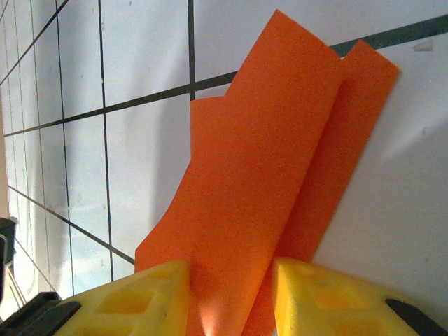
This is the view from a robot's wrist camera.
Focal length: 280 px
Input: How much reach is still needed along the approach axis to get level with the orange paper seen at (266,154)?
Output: Roughly 0.4 inches.
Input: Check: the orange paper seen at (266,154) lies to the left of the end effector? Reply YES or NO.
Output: NO.
